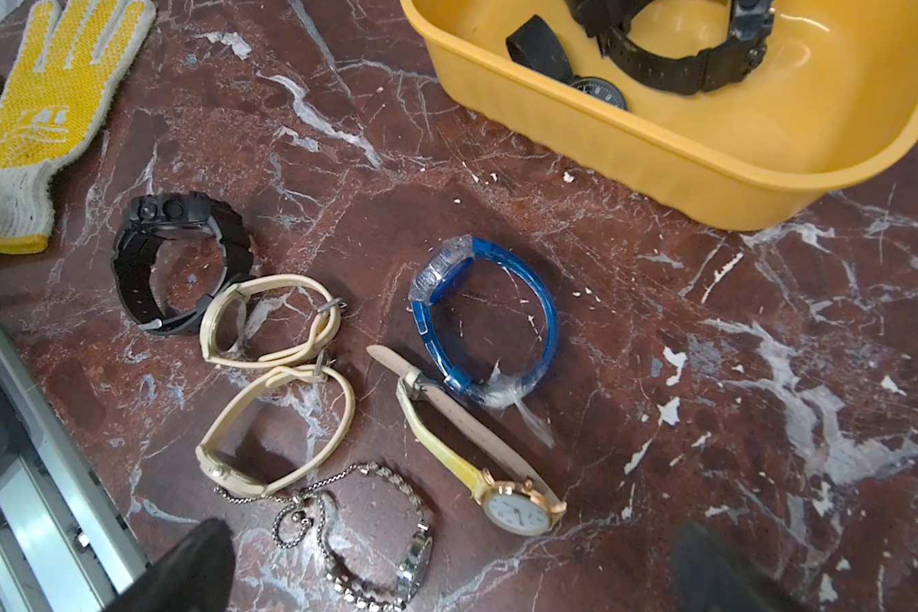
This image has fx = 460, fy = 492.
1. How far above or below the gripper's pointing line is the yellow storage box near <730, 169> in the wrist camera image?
up by 43 millimeters
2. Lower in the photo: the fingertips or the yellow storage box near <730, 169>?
the fingertips
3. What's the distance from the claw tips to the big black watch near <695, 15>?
310 millimeters
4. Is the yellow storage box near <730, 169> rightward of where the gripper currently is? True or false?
true
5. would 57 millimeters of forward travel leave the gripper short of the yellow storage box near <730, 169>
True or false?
true
